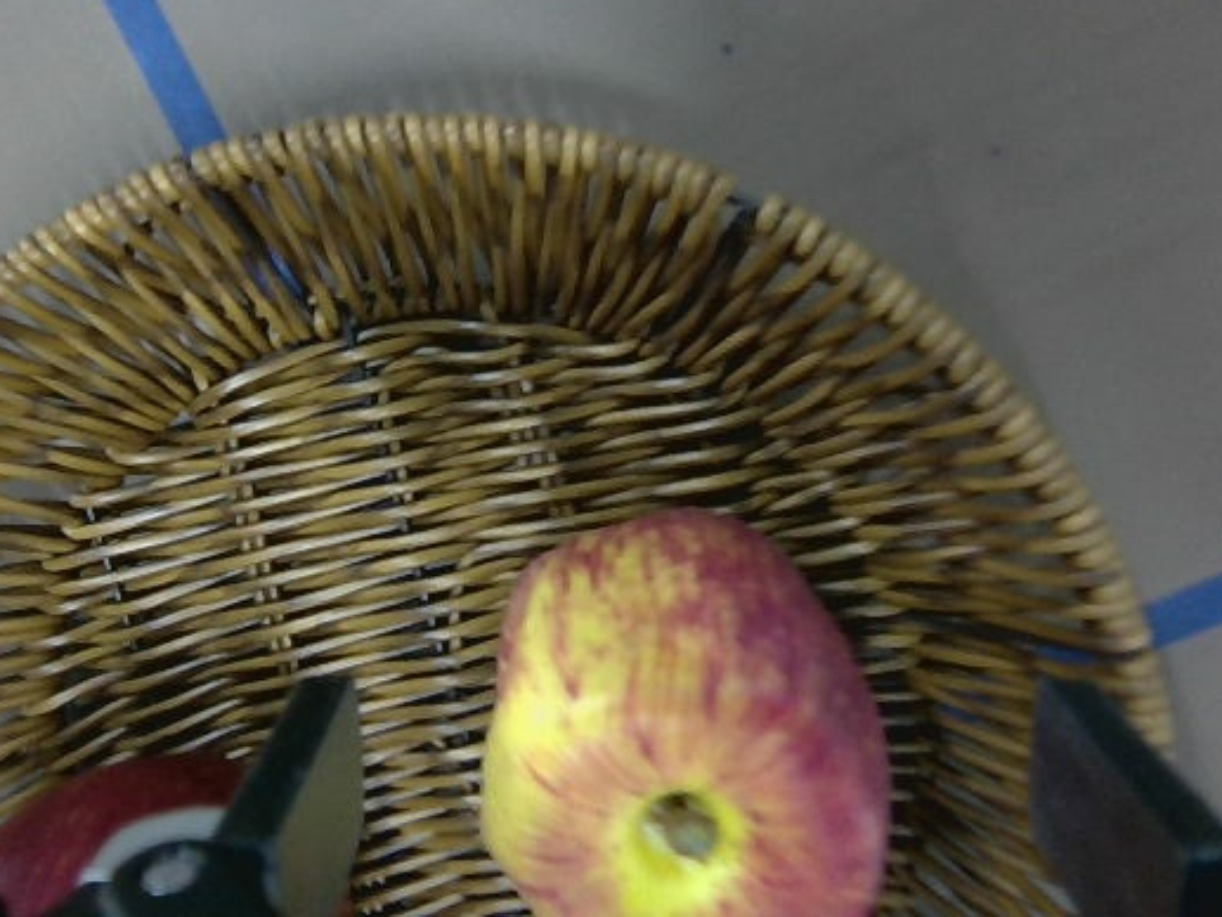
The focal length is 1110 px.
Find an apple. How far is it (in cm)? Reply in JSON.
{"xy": [686, 752], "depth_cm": 17.9}
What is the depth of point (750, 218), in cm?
19.1
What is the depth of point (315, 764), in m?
0.12
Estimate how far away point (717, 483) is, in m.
0.23
